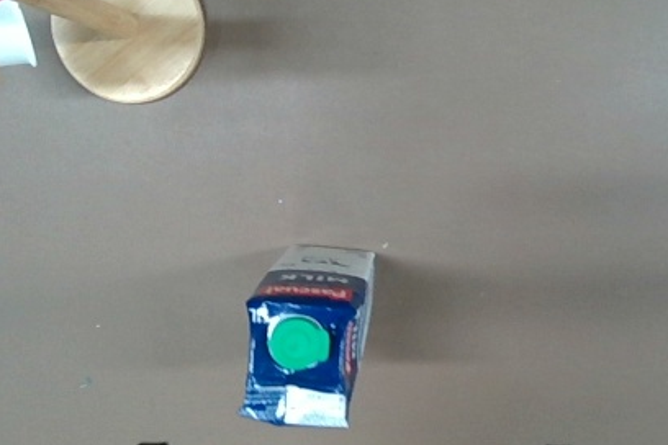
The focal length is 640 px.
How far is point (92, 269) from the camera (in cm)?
56.9
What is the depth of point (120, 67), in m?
0.527
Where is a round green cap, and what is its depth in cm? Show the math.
Position in the image: (298, 342)
Edge pixels: (270, 347), (327, 336)
Size in pixels = sqrt((327 - 270)^2 + (347 - 336)^2) = 58 px
True size: about 3.5 cm
Distance from the camera = focal length * true size / size in pixels = 640 * 3.5 / 58 = 38.6 cm
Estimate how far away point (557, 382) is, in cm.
59.3
